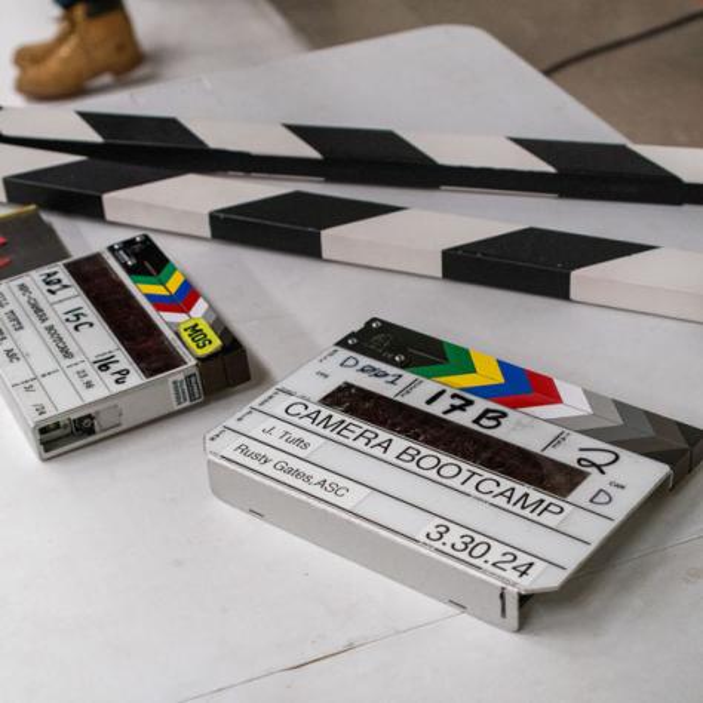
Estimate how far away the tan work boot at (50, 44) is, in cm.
296.4
